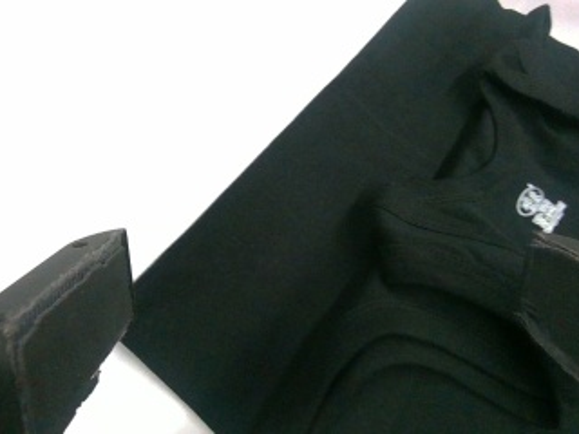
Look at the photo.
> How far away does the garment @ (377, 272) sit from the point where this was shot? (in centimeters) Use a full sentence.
The z-distance from the camera to the garment @ (377, 272) is 19.6 cm.
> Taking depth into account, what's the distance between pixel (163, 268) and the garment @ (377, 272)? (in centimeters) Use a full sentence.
In the real scene, pixel (163, 268) and the garment @ (377, 272) are separated by 10.4 cm, point to point.
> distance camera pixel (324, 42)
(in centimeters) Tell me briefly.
Pixel (324, 42) is at a depth of 27.7 cm.
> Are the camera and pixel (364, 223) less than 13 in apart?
Yep.
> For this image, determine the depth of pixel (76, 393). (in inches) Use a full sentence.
The estimated depth of pixel (76, 393) from the camera is 2.7 in.
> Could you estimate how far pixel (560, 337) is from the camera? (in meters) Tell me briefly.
Measured from the camera, pixel (560, 337) is 0.077 m away.
